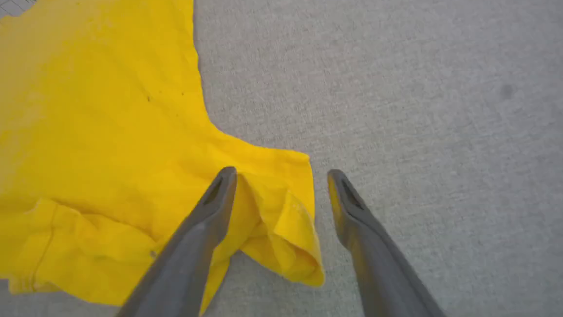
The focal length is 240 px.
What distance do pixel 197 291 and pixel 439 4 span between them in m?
0.223

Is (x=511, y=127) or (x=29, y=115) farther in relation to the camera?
(x=29, y=115)

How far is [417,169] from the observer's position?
0.446ft

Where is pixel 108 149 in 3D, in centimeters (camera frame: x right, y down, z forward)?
(-12.6, -0.6, 16.9)

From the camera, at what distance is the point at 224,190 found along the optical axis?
93 millimetres

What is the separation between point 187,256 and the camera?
0.066 m

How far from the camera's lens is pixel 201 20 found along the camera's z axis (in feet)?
0.658

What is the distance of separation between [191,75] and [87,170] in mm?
101

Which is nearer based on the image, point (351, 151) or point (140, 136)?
point (351, 151)

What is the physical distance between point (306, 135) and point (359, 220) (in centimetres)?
7.5

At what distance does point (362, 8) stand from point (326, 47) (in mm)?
44

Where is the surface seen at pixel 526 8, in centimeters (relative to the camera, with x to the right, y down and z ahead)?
(16.8, -10.3, 15.7)

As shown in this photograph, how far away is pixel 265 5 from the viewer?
0.632ft

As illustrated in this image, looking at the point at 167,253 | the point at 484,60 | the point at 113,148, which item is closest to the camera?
the point at 167,253

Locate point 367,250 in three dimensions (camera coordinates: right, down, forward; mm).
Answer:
(26, 28, 73)

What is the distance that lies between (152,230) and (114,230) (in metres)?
0.024

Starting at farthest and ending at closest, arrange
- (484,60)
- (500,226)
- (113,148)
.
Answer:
(113,148)
(484,60)
(500,226)

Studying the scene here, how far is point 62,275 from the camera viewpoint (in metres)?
0.138

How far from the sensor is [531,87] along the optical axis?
5.49 inches

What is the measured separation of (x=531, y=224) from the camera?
0.399 feet

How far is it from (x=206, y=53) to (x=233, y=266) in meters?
0.155

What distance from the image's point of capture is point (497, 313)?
0.114m
